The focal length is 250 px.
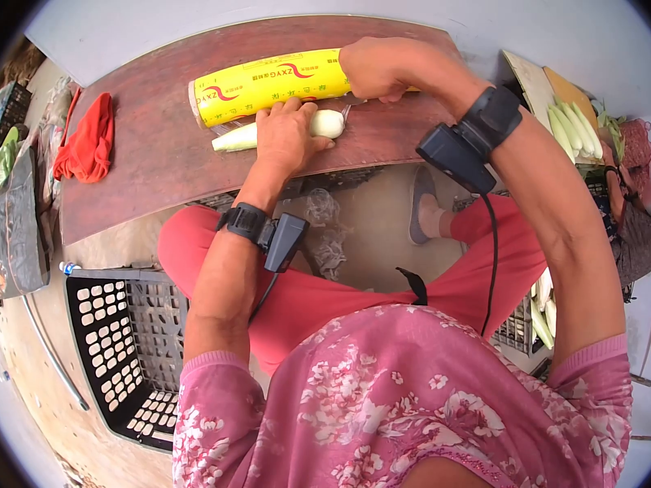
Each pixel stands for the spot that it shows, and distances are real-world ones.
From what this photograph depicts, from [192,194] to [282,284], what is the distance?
207 mm

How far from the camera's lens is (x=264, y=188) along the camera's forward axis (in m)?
0.280

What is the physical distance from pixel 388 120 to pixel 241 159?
263mm

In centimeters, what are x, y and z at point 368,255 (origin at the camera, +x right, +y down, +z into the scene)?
(11.8, 3.0, 68.7)

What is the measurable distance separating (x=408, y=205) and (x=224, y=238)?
0.571 m

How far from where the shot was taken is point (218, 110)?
11.82 inches

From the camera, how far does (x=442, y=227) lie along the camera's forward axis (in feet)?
1.936

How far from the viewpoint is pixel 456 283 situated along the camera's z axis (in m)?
0.366

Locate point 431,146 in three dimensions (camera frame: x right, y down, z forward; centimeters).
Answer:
(8.3, -7.8, 17.4)

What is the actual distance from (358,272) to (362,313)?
0.361m

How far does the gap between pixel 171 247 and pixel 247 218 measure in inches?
4.39

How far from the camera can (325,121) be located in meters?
0.340

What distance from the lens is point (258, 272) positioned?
28.7cm

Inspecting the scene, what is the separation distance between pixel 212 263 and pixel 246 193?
8.9cm

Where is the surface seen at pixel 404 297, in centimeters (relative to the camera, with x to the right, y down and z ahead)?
(12.6, 8.6, 38.2)

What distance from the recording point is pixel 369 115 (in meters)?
0.398

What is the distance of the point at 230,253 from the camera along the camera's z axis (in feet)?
0.851

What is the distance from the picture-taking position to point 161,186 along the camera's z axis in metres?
0.346
